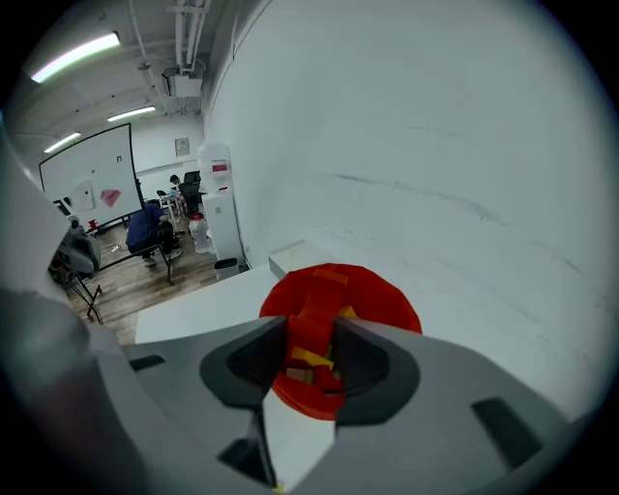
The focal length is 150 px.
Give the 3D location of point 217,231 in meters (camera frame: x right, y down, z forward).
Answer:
(-0.867, -0.143, 1.239)

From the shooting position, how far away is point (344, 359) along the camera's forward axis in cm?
9.1

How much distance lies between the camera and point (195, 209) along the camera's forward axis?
1802 mm

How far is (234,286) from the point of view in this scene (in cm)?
40.2

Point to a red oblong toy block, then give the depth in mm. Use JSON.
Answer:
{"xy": [308, 314], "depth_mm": 113}

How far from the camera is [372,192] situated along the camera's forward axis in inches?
10.76

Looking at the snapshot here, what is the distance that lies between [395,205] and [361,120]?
19.0 cm

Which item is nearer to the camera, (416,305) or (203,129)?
(416,305)

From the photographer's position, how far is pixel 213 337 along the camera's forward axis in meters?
0.064

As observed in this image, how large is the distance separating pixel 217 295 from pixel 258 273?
145 mm

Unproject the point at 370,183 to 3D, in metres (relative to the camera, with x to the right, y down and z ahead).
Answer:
(0.124, -0.129, 0.270)

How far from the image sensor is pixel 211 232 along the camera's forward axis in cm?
121.0

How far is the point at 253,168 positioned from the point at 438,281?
88.1cm

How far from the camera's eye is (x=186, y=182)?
4.936ft

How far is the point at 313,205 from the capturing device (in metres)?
0.426

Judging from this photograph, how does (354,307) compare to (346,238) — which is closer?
(354,307)

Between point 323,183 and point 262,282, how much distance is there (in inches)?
13.15

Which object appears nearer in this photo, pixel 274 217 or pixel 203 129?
pixel 274 217
